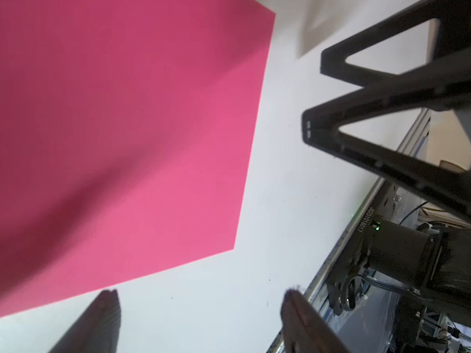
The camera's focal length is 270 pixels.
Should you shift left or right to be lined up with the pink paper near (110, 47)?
Left
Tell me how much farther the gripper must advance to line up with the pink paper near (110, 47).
About 50mm
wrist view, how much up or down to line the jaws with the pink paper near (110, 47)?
Up: 75mm
